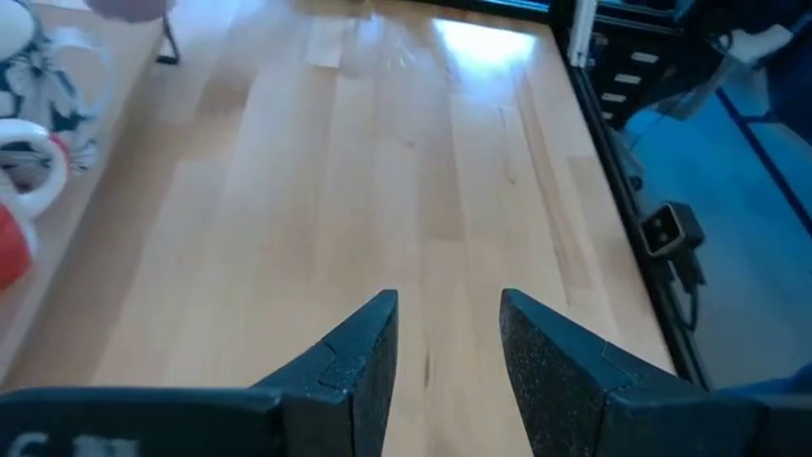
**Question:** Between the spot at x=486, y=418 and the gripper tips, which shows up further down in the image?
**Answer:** the spot at x=486, y=418

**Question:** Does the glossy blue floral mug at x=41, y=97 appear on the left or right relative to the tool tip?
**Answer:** left

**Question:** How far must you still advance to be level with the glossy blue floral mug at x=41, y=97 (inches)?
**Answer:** ~6.9 inches

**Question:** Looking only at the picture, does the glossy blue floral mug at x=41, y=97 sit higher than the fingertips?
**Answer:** yes

